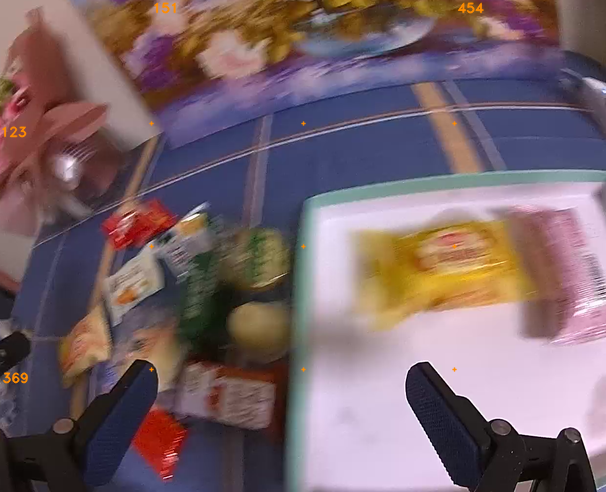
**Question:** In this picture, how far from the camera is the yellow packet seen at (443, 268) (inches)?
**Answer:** 6.0 in

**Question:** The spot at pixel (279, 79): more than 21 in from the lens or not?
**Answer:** Nope

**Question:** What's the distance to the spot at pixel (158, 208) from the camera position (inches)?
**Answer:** 13.2 in

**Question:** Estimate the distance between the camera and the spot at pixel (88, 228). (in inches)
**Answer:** 16.3 in

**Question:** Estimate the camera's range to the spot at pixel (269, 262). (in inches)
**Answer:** 8.9 in

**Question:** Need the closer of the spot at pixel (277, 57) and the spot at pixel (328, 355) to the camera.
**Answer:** The spot at pixel (328, 355)

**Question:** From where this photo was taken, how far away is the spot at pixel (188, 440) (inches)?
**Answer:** 7.6 in

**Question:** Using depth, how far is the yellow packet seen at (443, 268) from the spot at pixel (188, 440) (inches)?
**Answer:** 8.9 in

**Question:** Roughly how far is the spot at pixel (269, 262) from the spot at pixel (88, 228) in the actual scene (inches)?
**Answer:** 15.3 in

